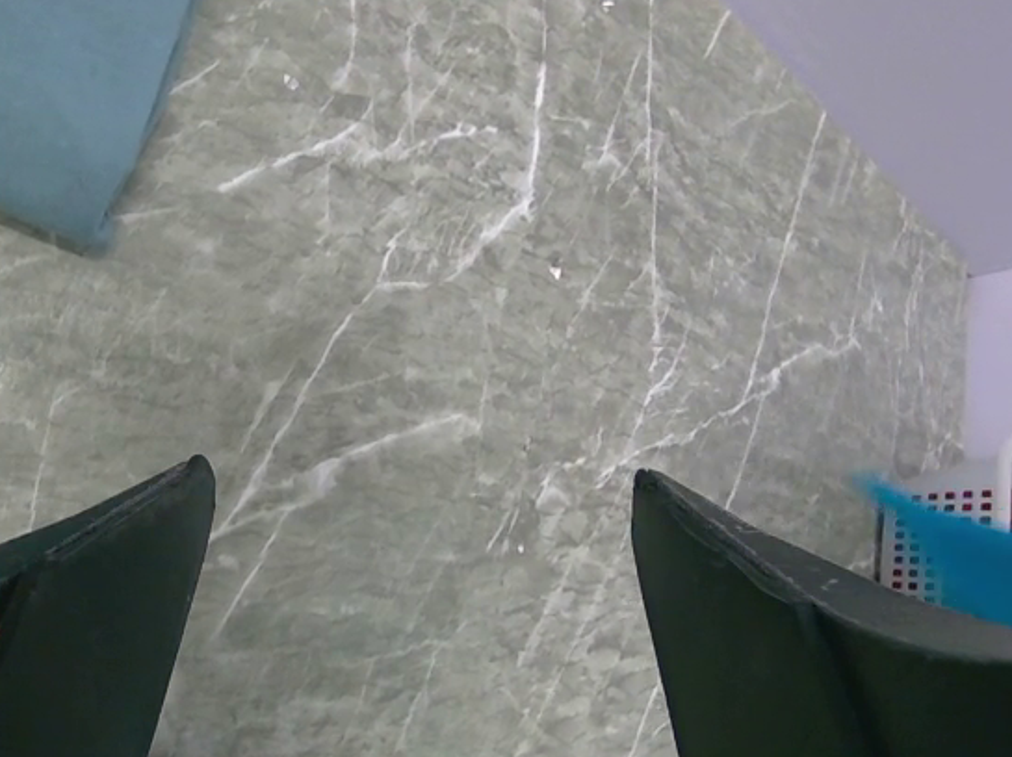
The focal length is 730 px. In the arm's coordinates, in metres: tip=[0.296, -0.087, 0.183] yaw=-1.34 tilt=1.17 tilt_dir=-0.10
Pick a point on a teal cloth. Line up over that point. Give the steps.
Teal cloth: pixel (19, 62)
Where the gripper would land: (167, 499)
Error right in the picture ≈ -0.070 m
Error up in the picture ≈ 0.138 m
Picture right, in the arm's axes = (cos(yaw), sin(yaw)) = (cos(-1.34), sin(-1.34)) = (0.229, -0.973)
Picture up, in the arm's axes = (-sin(yaw), cos(yaw)) = (0.973, 0.229)
Move = error right × picture right + error up × picture up = -0.070 × (0.229, -0.973) + 0.138 × (0.973, 0.229) = (0.118, 0.100) m
Goal = tip + move = (0.296, -0.087) + (0.118, 0.100) = (0.414, 0.013) m
Distance to move = √(0.118² + 0.100²) = 0.155 m
Lined up before moving (within 0.02 m)? 0.155 ≥ 0.02, so no
